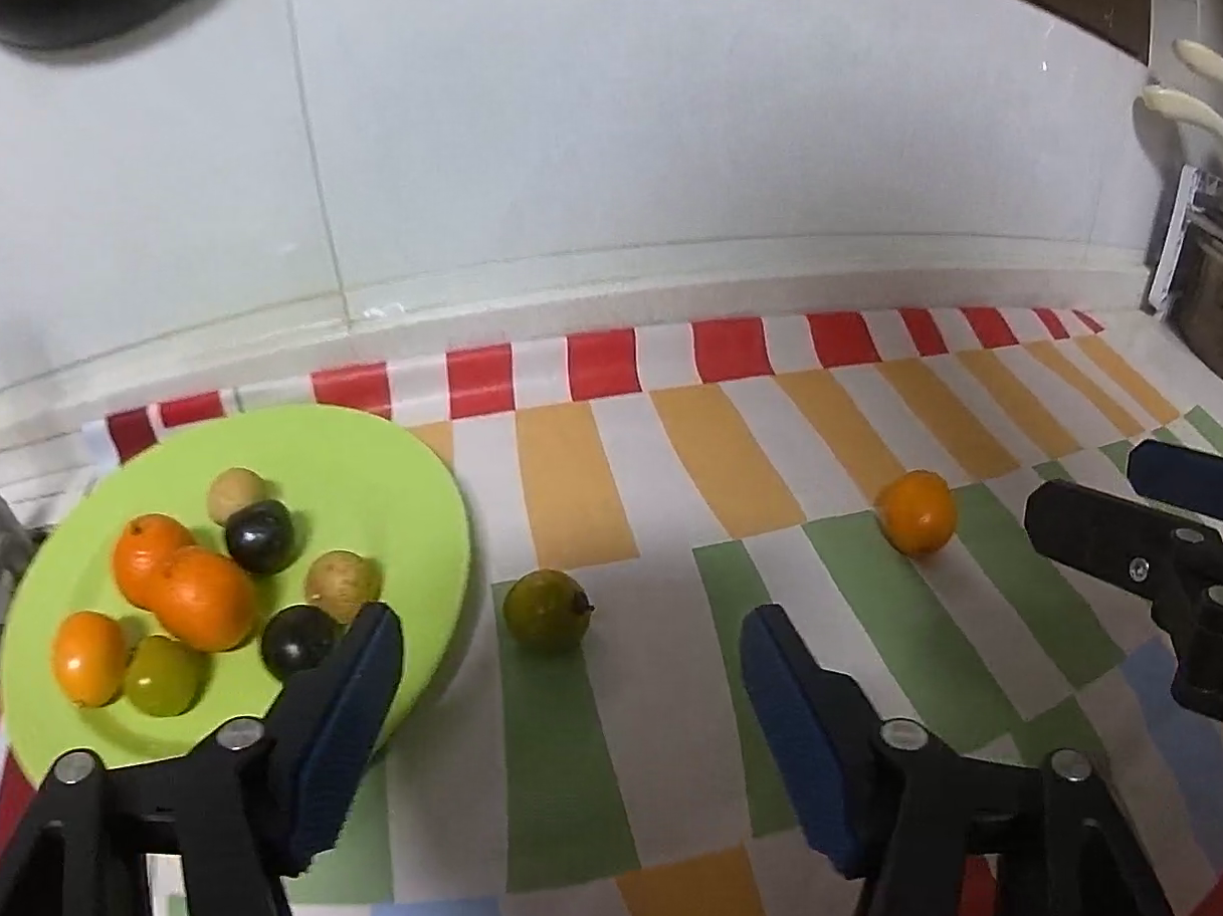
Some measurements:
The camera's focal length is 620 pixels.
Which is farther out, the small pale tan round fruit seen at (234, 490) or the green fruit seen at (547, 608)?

The small pale tan round fruit

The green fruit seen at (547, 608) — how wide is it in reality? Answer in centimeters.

Approximately 2.7 centimeters

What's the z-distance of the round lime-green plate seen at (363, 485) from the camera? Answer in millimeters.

Approximately 254 millimeters

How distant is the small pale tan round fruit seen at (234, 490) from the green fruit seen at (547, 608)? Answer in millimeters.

Approximately 146 millimeters

